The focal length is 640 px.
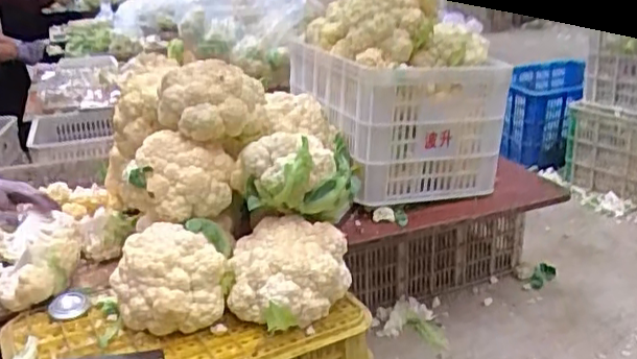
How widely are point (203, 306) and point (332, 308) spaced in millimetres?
202

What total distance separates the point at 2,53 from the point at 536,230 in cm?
214.1

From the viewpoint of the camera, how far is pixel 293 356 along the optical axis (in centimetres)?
94.1

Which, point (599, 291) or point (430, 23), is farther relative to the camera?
point (599, 291)

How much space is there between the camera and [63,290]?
1084 mm

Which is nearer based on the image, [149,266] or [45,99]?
[149,266]

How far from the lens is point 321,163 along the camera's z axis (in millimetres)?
1033

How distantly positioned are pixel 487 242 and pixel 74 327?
1.060 metres

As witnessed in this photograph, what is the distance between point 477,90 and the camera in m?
1.425

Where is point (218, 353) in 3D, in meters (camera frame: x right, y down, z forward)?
(-0.146, 0.255, 0.934)

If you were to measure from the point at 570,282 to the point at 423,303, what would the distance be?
1.472ft

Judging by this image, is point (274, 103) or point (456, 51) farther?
point (456, 51)

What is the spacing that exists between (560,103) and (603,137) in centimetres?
24.0

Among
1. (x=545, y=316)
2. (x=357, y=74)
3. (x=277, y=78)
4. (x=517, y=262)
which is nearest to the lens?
(x=357, y=74)

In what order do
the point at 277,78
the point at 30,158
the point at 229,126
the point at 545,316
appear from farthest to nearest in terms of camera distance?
the point at 277,78 > the point at 30,158 > the point at 545,316 > the point at 229,126

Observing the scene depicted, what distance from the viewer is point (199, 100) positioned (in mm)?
1093

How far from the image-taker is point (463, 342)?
144.7cm

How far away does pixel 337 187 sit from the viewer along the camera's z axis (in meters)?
1.059

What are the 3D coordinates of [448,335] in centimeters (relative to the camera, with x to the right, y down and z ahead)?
(30.1, 36.1, 147.5)

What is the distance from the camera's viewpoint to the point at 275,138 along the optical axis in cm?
103.2

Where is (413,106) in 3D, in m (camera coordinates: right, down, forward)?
(0.203, -0.156, 1.370)

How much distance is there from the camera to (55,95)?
2.448 meters

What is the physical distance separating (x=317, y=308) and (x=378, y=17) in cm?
64.1
